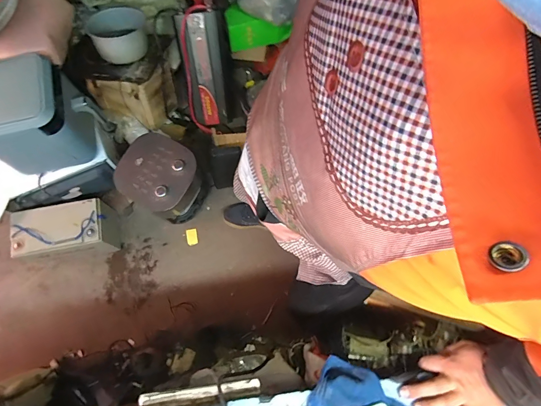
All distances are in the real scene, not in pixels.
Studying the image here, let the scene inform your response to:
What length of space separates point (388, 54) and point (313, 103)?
0.082 m

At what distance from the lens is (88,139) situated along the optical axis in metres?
1.178

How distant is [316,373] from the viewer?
1220mm

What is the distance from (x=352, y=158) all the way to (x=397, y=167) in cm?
3.6

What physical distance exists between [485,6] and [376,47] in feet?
0.173

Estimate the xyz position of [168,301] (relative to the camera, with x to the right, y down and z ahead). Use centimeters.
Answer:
(-42.1, 40.6, 134.6)

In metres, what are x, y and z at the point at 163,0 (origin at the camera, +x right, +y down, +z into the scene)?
(-0.447, -0.839, 1.371)

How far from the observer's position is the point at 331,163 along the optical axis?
249mm

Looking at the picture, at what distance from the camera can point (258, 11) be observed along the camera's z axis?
4.434 ft

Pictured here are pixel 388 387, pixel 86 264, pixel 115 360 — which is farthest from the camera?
pixel 86 264

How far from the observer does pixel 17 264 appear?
54.86 inches

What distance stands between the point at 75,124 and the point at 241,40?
783 millimetres

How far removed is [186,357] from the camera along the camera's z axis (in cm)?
127.2

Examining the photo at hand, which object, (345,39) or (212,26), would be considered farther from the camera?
(212,26)

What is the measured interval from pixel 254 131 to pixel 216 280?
1.087m

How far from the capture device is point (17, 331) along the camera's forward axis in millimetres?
1329

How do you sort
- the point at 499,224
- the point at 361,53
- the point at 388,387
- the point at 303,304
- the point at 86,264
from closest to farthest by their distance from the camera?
the point at 499,224
the point at 361,53
the point at 388,387
the point at 303,304
the point at 86,264

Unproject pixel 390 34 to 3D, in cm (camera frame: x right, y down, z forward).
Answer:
(6.3, -8.9, 18.1)

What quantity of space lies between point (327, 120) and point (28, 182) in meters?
1.416

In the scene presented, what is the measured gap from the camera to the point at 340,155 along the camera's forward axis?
9.33 inches

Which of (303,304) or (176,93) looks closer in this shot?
(303,304)

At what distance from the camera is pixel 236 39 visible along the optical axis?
144.9cm

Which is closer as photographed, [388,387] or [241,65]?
[388,387]
